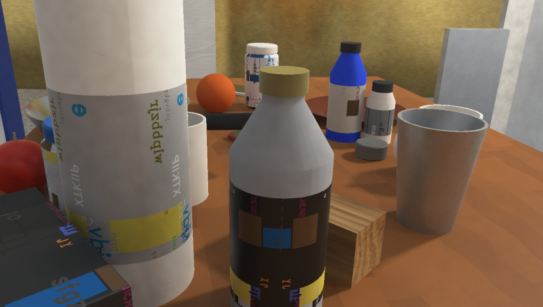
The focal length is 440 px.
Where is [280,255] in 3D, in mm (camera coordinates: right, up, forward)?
(6, -62, 268)

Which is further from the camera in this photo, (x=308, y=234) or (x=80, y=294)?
(x=308, y=234)

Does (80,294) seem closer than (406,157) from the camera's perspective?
Yes

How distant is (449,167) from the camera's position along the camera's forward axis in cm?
38.4

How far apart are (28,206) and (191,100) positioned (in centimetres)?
52.5

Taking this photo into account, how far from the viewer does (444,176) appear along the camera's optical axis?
38.9 cm

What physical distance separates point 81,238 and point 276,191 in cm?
11.4

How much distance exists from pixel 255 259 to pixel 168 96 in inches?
4.55

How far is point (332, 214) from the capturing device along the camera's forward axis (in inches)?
13.71

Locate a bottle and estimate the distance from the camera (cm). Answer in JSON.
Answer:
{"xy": [346, 95], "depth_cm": 64.0}

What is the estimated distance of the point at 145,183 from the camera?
279mm

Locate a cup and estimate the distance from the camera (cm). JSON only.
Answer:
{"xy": [435, 166], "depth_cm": 38.6}

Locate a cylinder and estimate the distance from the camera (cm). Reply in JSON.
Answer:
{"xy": [371, 149], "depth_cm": 58.8}

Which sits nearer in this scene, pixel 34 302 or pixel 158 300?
pixel 34 302

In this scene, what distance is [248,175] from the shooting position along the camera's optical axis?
25.7 centimetres

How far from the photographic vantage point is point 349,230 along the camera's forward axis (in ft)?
1.069

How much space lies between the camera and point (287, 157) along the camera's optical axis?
250 millimetres

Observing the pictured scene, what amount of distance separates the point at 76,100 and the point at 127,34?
49 millimetres

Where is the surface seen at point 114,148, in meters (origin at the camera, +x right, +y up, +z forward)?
(-0.094, 0.003, 0.265)

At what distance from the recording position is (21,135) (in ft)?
8.415
